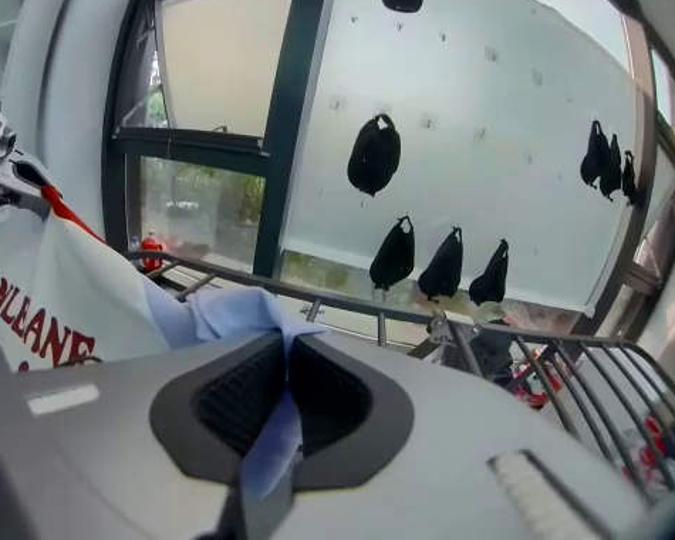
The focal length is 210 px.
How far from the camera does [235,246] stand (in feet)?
2.790

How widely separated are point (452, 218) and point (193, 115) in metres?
1.119

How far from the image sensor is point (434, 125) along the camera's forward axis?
0.585m

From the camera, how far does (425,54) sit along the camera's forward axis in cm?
47.7

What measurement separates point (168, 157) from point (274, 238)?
543 millimetres

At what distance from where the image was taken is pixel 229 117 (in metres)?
0.636

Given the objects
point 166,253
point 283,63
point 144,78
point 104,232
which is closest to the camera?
point 166,253

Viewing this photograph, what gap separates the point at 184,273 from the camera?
34.42 inches

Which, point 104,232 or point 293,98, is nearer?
point 293,98

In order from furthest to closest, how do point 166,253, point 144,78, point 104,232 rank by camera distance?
1. point 104,232
2. point 144,78
3. point 166,253

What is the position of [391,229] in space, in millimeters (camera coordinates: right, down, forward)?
(189, -135, 743)

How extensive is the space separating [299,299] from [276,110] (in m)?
0.541

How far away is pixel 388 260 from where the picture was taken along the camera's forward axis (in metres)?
0.763

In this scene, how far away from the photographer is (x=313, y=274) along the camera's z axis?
2.769 feet

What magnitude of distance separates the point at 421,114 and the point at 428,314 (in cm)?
60.5

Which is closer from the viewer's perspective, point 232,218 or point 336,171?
point 336,171

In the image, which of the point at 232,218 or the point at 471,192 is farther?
the point at 232,218

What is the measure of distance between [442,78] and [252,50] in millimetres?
697

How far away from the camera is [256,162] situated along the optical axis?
59.1 cm

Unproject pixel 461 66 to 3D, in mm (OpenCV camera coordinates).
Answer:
(452, -625, 485)

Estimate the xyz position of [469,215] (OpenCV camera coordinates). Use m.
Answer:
(0.470, -0.172, 0.708)

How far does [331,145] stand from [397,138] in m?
0.214

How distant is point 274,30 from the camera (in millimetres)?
459
